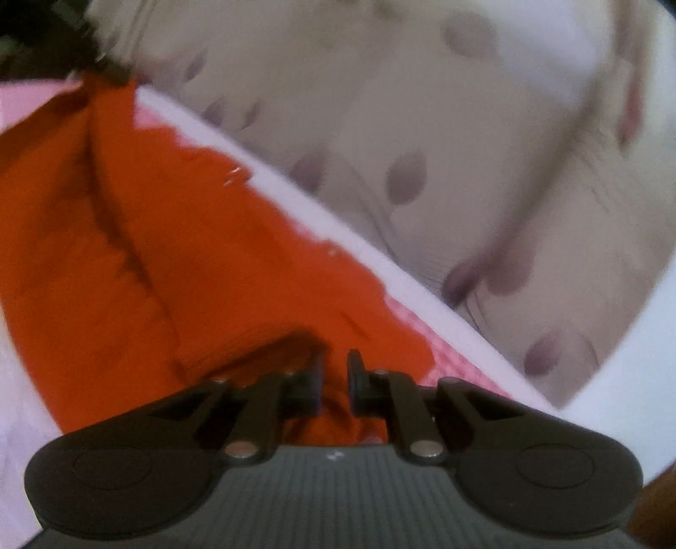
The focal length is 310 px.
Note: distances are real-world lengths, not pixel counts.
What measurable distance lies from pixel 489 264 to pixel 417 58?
28.8 centimetres

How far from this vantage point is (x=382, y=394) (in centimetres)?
8.7

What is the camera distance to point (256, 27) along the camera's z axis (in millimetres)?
389

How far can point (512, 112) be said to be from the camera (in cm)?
30.1

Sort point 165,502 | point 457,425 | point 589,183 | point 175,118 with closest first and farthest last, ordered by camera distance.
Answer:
point 165,502 → point 457,425 → point 589,183 → point 175,118

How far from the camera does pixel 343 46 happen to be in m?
0.35

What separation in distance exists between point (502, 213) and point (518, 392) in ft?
0.78

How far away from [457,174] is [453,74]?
5.37 inches

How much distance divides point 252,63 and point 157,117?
0.627 feet

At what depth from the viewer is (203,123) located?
485 mm

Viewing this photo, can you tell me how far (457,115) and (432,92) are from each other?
0.04 metres

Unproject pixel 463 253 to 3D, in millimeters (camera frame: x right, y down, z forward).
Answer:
(156, -41, 376)

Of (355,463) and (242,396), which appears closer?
(355,463)

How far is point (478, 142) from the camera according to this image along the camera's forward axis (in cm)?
33.0

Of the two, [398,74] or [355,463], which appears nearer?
[355,463]

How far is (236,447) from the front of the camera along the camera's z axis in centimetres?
5.6

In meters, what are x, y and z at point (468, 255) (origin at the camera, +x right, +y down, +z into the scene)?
(0.162, -0.039, 0.373)

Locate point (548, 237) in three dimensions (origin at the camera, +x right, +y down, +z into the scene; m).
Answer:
(0.247, -0.058, 0.311)

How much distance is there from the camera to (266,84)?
1.363ft

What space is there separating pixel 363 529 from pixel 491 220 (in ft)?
1.25

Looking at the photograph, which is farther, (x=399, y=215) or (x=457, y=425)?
(x=399, y=215)

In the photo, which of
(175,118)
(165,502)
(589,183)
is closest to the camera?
(165,502)

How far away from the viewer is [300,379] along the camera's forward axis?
9.5cm
